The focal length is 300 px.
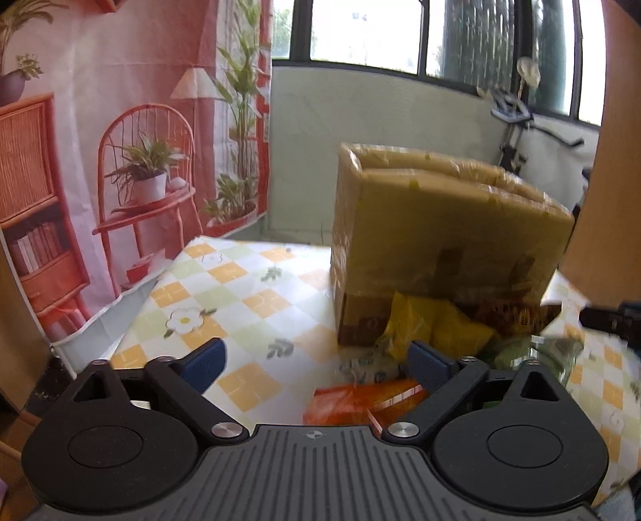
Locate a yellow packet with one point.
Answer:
[433, 325]

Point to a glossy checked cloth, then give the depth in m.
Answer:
[240, 277], 0.492 m

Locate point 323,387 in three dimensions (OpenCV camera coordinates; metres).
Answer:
(0.010, 0.130, 0.317)

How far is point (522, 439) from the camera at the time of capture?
1.86 inches

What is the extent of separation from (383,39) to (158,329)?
1.885 m

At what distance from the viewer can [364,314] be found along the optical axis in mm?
343

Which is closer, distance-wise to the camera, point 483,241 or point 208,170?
point 483,241

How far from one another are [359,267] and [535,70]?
200.2 cm

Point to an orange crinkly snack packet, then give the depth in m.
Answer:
(361, 401), 0.217 m

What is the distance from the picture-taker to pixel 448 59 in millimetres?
1413

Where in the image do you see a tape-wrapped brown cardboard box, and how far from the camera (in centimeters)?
(445,241), 28.8 centimeters

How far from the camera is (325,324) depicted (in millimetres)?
409

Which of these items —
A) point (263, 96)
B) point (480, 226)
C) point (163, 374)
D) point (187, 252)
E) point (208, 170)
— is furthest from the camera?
point (263, 96)

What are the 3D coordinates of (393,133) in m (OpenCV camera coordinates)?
(0.448, -0.786, 1.550)

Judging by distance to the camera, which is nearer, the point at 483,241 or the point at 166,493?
the point at 166,493

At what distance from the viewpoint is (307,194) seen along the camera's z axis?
172.8 centimetres

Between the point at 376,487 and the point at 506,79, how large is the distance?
7.657 feet

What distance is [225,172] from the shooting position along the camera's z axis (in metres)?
1.194

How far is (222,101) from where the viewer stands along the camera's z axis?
1023 mm

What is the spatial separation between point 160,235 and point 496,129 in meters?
1.931

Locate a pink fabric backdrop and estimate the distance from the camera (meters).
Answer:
(120, 140), 0.698 meters

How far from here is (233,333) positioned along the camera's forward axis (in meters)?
0.380
